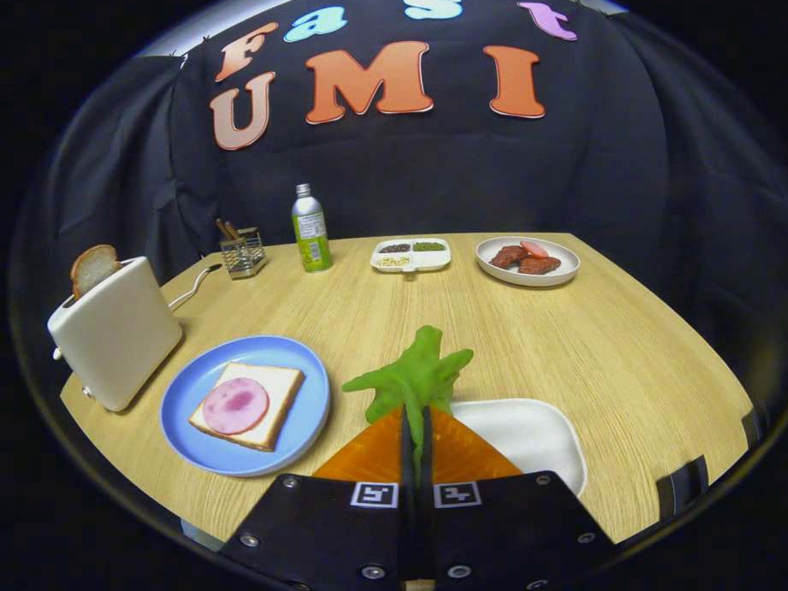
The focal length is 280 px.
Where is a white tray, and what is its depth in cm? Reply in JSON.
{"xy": [423, 260], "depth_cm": 54.6}
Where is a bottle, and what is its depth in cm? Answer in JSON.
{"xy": [310, 224], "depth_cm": 50.7}
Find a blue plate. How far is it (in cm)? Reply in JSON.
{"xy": [218, 455], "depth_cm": 15.7}
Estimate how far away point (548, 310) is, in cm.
38.1
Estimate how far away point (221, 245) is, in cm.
50.0
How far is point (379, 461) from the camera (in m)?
0.085
